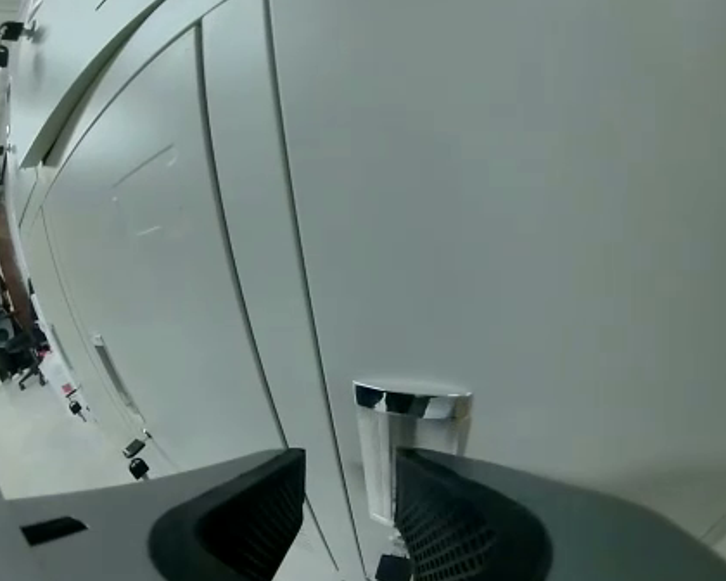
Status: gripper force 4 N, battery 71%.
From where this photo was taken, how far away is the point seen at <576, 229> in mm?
55 millimetres
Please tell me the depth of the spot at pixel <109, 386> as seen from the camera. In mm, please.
208 millimetres
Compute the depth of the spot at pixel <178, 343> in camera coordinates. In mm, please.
121 millimetres
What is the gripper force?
4 N
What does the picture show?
A gripper with two dark ribbed fingertips is close to a pale cabinet door with a shiny handle, with more doors and part of a room to the left.
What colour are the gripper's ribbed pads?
The ribbed pads are black.
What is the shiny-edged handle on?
It is on the pale cabinet door in front of the gripper.
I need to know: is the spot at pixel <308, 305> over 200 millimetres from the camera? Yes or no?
no
